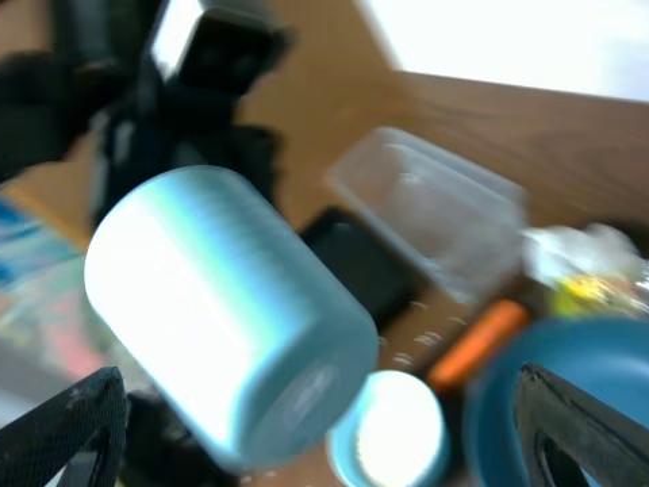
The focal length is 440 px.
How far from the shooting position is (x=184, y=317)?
0.385 ft

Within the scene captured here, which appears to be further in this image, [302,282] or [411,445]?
[411,445]

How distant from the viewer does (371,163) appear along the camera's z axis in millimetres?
727

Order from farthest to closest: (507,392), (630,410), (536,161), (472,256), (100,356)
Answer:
1. (100,356)
2. (536,161)
3. (472,256)
4. (630,410)
5. (507,392)

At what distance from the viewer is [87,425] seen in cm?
7.2

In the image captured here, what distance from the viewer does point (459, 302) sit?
0.528m

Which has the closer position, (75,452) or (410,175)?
(75,452)

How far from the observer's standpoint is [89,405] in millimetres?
74

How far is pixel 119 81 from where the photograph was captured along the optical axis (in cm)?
24.9

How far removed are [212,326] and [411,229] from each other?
57.4cm

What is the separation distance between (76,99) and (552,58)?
2.122 ft

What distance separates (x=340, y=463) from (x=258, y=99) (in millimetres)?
769

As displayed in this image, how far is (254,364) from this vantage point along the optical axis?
0.353 ft

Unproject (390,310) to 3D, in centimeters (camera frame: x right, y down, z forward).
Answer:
(8.6, 8.7, 57.6)

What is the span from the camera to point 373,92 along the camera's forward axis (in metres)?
1.060

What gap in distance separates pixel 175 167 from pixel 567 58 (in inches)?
24.86

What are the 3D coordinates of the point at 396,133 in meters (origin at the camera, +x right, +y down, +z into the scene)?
(0.115, -0.175, 0.696)

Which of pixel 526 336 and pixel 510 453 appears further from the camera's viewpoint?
pixel 526 336

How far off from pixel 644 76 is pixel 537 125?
0.142 m

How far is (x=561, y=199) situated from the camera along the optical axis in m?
0.544

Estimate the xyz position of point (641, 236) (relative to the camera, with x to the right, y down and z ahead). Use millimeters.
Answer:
(330, -8, 454)

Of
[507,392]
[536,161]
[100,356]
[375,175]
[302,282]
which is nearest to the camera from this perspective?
[507,392]

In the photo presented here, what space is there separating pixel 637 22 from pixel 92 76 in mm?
576
